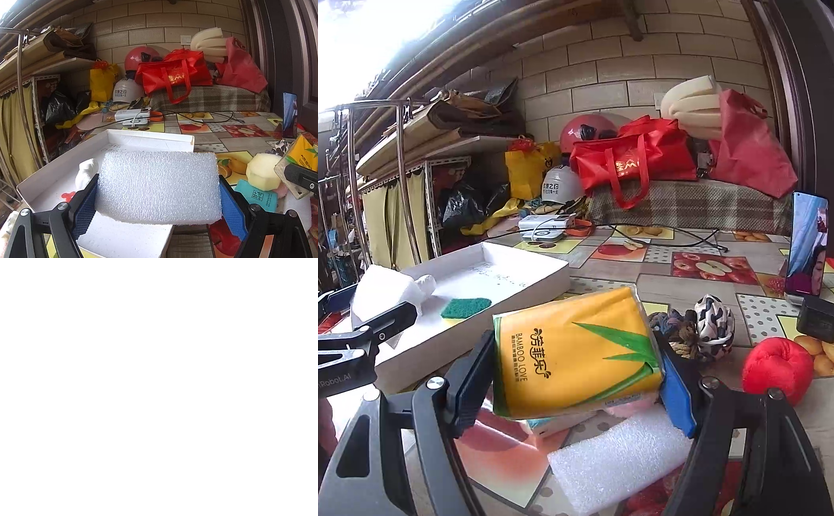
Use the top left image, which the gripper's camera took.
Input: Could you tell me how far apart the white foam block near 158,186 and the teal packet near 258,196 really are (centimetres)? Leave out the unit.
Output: 16.0
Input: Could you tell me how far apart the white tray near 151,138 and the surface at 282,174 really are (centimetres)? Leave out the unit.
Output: 30.4
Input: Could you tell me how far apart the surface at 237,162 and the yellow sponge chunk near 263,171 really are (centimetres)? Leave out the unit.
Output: 12.7
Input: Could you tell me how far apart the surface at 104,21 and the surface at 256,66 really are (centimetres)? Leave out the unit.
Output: 115.0
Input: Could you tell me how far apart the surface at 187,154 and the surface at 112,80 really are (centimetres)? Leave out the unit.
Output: 89.8
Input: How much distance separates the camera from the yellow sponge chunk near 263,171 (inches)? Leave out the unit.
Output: 6.5
